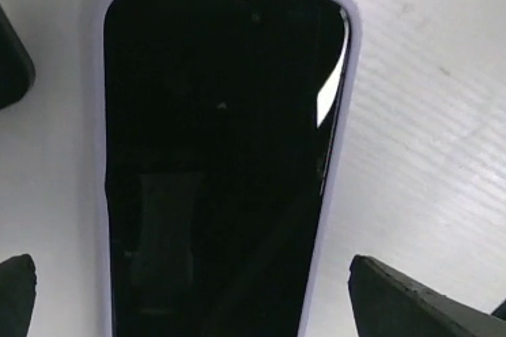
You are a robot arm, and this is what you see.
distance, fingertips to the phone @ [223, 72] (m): 0.057
